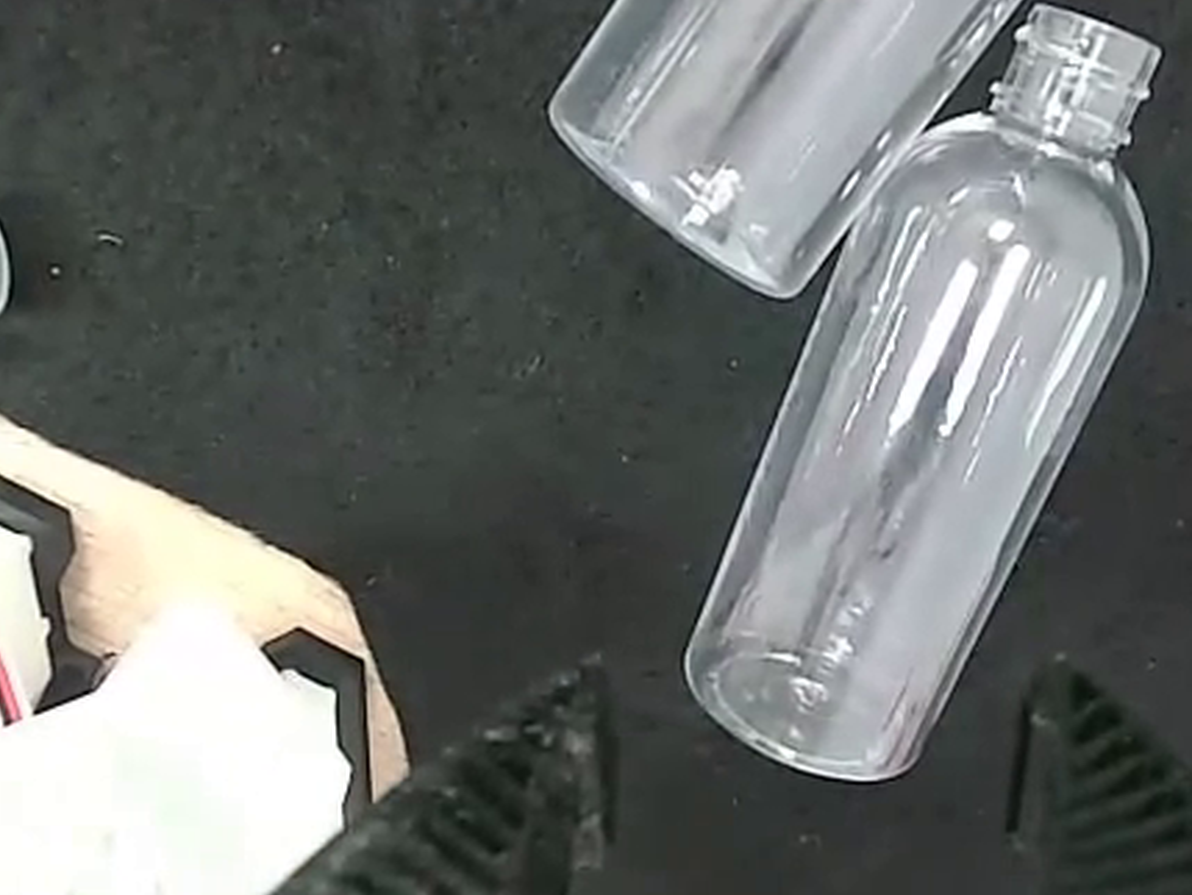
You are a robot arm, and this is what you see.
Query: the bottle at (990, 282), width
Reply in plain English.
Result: To grasp the bottle at (990, 282), the gripper must open about 1.6 inches.
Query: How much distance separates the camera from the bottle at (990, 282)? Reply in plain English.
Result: The z-distance from the camera to the bottle at (990, 282) is 6.6 inches.
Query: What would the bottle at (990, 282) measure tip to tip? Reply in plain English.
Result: The span of the bottle at (990, 282) along its longest direction is 4.4 inches.
